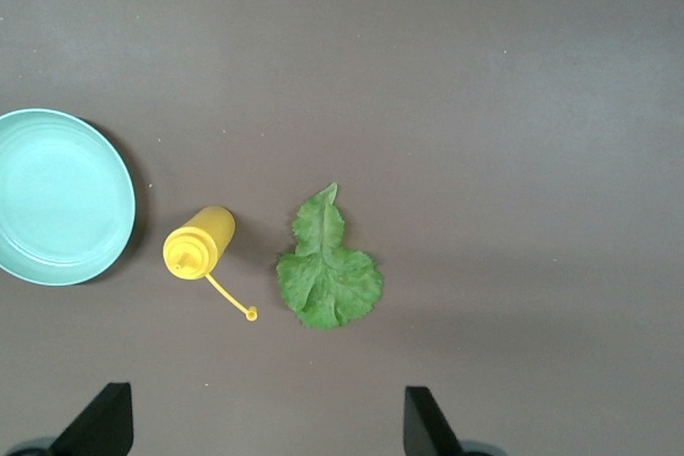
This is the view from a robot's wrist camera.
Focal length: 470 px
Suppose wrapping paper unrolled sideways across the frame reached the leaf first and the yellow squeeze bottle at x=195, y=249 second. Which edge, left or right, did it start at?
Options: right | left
right
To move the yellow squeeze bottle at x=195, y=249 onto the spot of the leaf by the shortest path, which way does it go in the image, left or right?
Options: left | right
right
